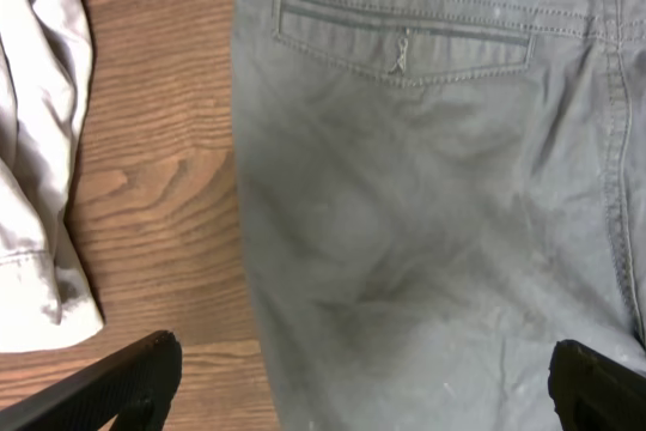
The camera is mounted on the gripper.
how far is the back pocket off the gripper line vertically in the hand cam
No need to be exact. Spell it out. Six centimetres up.
how far is the grey fabric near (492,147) off the gripper line vertically in the hand cam
No need to be exact. Spell it out. One centimetre up.
Tell me whether the back pocket sits left of the fingers. Write 1 for yes and 0 for no. 0
How far do I shift left or right to line up with the grey fabric? No need to be exact. Spell it out. Seven centimetres right.
Give me the depth of the back pocket. No need to be exact. Spell it out. Twenty-one centimetres.
